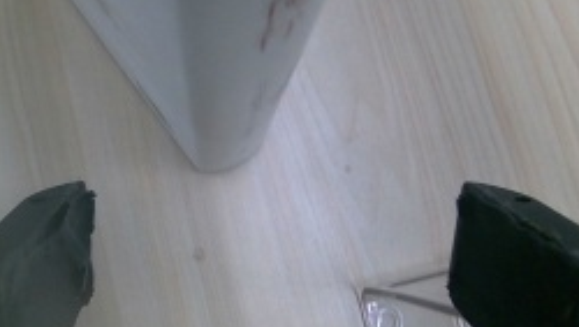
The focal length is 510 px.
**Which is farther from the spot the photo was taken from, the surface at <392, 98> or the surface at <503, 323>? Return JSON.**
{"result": "surface at <392, 98>"}

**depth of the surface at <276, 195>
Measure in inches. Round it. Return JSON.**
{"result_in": 10}

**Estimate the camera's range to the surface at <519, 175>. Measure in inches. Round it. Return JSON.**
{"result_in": 11}

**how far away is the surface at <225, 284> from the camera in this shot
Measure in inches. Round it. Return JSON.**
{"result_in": 9}

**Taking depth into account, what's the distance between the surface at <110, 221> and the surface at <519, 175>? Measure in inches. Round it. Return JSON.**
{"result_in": 8}

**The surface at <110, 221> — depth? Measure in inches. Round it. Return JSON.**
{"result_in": 9}

